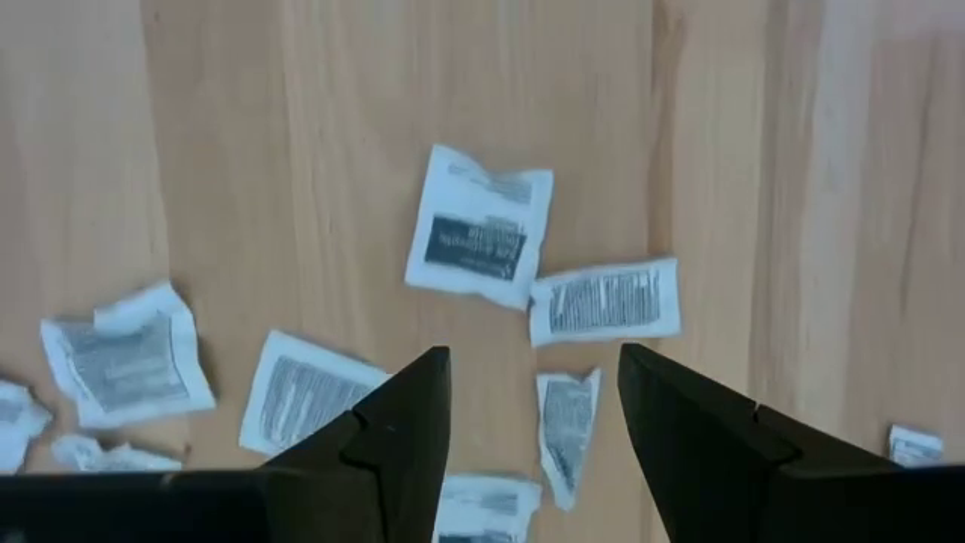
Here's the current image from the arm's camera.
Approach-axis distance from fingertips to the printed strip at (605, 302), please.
9 centimeters
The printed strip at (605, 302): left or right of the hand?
right
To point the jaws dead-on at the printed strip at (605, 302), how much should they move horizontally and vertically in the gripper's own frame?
4 centimeters right, 2 centimeters down
